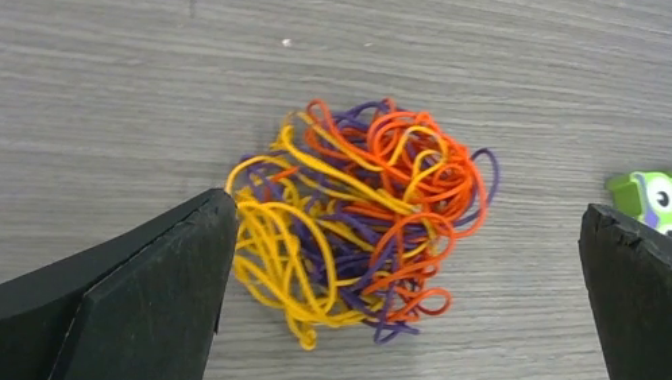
true distance the spot at column 472, row 305 to the spot at column 331, row 109: 10.2 centimetres
closer to viewer the spot at column 412, row 231 vs the spot at column 85, row 78: The spot at column 412, row 231
measured depth of the spot at column 472, row 305: 24.5 centimetres
the spot at column 143, row 105 depth value: 22.9 centimetres
farther item, the spot at column 331, row 109 vs the spot at column 115, row 344: The spot at column 331, row 109
the spot at column 491, row 104 distance from viewpoint: 26.9 centimetres
